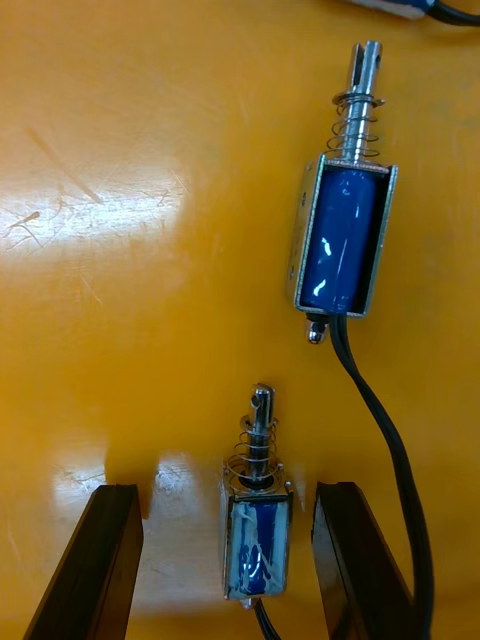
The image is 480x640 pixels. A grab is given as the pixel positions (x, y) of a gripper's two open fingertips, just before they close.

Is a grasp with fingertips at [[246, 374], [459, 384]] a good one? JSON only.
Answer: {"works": true}

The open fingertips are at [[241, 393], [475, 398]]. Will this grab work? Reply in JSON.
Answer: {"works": true}

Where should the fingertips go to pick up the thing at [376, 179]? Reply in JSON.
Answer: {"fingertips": [[237, 292], [420, 281]]}

